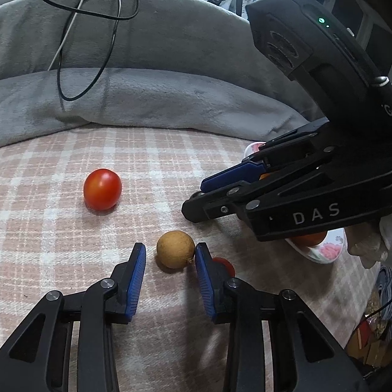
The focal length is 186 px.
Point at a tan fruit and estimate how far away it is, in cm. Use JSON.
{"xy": [175, 249], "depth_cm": 11.1}
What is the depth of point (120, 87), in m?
0.18
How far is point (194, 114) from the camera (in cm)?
23.2
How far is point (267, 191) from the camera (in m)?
0.08
